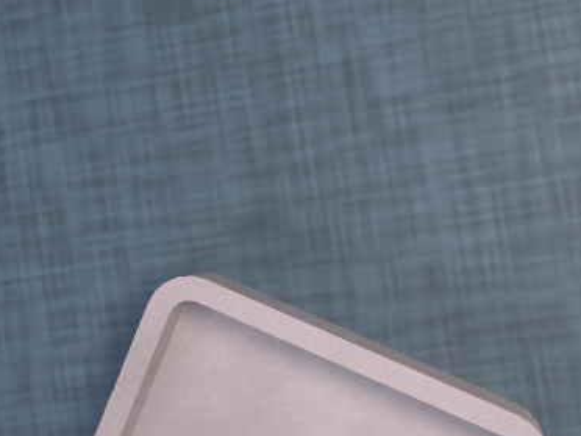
1. Can you tell if the point at (x=475, y=71) is more than 60 cm away from the camera?
No
2. What's the distance from my viewpoint to the point at (x=50, y=357)? Reply in plain English.
The point at (x=50, y=357) has a depth from the camera of 30.0 cm.
3. What depth would a depth sensor at the camera report for the point at (x=249, y=357)? Reply in plain English.
Along the camera's viewing axis, the point at (x=249, y=357) is 28.9 cm out.
